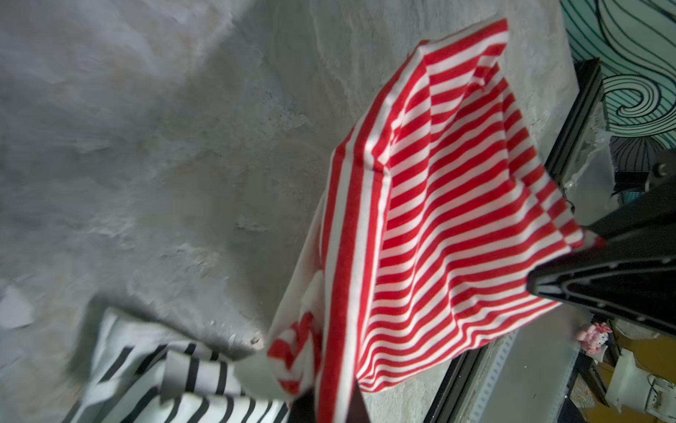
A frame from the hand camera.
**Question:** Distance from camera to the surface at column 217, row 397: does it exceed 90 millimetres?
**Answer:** yes

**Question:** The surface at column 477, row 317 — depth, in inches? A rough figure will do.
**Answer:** 6 inches.

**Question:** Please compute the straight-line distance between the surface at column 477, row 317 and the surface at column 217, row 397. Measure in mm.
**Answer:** 181 millimetres

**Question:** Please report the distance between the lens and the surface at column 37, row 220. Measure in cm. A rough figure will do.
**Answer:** It's about 12 centimetres away.

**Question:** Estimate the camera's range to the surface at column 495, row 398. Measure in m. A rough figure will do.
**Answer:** Its depth is about 0.42 metres.

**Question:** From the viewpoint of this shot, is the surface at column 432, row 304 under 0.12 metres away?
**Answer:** no

